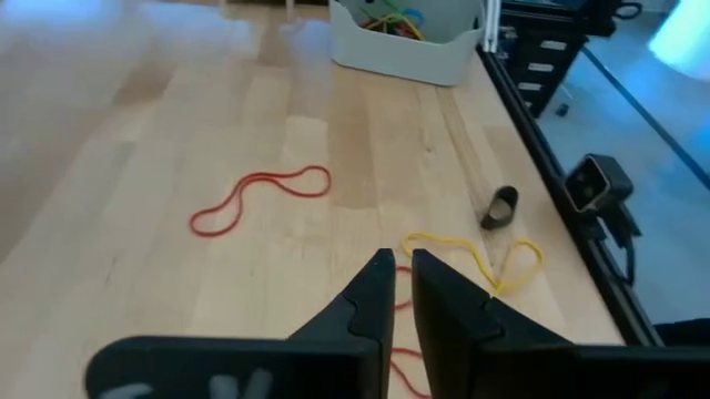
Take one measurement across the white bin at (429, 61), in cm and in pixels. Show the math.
Physical span ≈ 18.4 cm
Edge pixels: (332, 43), (478, 43)
Span in pixels = 478 - 332 = 146 px
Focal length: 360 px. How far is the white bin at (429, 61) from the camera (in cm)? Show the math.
Depth = focal length · physical span / span in pixels = 360 · 18.4 / 146 = 45.4 cm
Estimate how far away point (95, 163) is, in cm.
32.8
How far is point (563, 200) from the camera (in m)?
0.366
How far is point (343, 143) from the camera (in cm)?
38.8
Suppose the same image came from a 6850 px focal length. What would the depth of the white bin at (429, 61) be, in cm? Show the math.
Depth = focal length · physical span / span in pixels = 6850 · 18.4 / 146 = 863.3 cm
